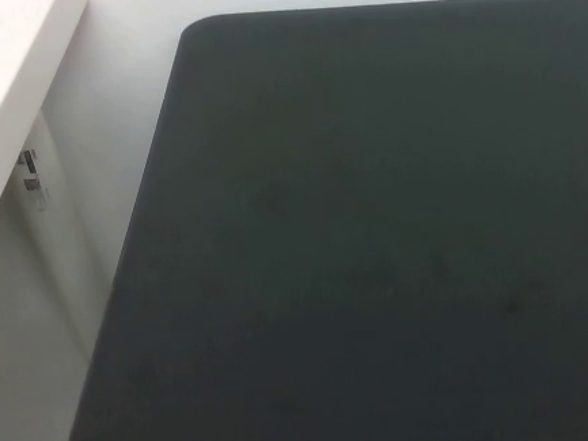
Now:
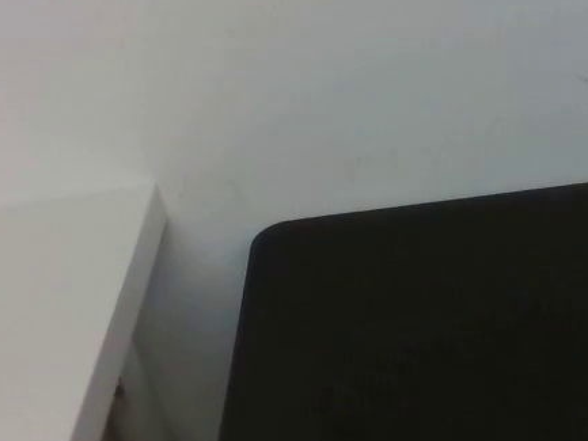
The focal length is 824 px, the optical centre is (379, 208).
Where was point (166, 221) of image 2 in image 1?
[87, 2]
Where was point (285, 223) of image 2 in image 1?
[218, 16]
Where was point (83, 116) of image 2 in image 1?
out of view
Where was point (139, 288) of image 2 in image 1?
[52, 56]
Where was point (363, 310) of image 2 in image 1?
[296, 92]
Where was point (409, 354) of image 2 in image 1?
[342, 133]
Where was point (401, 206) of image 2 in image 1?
[345, 7]
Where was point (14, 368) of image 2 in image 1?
out of view
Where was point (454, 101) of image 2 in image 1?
out of view
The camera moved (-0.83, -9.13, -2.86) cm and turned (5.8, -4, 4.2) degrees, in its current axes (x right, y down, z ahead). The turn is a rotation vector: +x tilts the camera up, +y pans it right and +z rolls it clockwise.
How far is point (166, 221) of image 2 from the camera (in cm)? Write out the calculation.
Same point in image 1: (87, 2)
Lens distortion: small
Without the rotation = (87, 2) rotated by (-5.8, 4, -4.2) degrees = (144, 111)
Disparity in y = 111 − 221 = -110 px
Pixels from centre = 111 − 208 = -97 px
Depth = (focal length × move down − pixels from centre × move ahead) ÷ disparity = (824 × (-9.13) − (-97) × (-2.86)) ÷ (-110) = (-7523.12 − 277.42) ÷ (-110) = -7800.54 ÷ (-110) = 70.9 cm
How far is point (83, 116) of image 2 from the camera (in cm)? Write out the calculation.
Same point in image 1: out of view, so can't triangulate
Depth ≈ 65.2 cm
